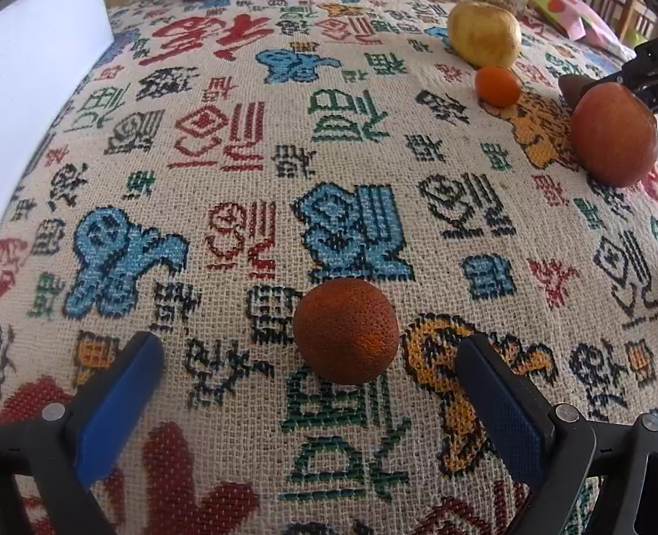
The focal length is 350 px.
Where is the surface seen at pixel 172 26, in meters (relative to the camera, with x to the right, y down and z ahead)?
(-0.155, -0.240, 0.267)

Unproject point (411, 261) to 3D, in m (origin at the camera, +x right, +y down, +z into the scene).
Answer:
(0.033, -0.002, 0.136)

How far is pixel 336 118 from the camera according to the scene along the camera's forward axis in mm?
183

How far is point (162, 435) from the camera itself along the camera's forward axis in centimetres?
9.6

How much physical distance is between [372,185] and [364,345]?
0.282 feet

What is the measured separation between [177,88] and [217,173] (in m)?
0.100

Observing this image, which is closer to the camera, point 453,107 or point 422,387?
point 422,387

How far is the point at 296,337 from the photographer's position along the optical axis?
4.06 inches

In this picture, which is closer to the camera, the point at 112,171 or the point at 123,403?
the point at 123,403

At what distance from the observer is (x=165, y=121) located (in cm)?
17.8

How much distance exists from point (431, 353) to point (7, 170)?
0.239m

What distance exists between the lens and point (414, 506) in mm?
88

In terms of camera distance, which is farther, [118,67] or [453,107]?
[118,67]

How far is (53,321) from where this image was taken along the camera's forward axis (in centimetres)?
11.1

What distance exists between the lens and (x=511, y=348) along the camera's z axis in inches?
4.61

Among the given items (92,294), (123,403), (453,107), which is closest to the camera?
(123,403)

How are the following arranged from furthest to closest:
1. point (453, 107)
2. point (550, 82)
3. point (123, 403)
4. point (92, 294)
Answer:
point (550, 82) > point (453, 107) > point (92, 294) > point (123, 403)

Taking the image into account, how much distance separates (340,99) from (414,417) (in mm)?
176

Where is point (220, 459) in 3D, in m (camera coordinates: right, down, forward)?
(-0.032, 0.060, 0.094)

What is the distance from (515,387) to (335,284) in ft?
0.195

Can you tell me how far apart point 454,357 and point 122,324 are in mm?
120

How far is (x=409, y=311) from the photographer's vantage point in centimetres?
12.4

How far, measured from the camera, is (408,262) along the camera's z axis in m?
0.136
